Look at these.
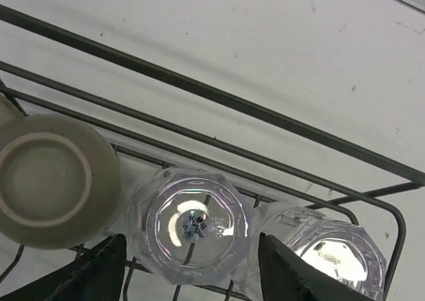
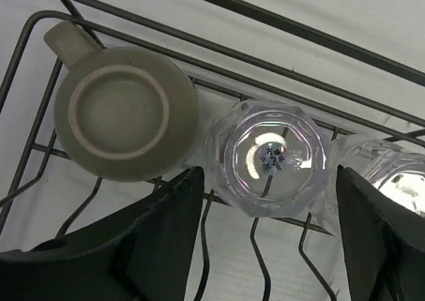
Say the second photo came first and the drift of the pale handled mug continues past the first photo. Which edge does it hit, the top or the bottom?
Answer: the bottom
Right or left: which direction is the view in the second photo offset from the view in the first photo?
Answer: left
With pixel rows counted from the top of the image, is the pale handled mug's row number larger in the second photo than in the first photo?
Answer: no
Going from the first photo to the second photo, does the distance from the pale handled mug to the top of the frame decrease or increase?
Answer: decrease
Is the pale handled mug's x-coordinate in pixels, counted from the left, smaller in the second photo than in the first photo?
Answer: no
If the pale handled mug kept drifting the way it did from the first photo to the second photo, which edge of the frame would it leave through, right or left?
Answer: right
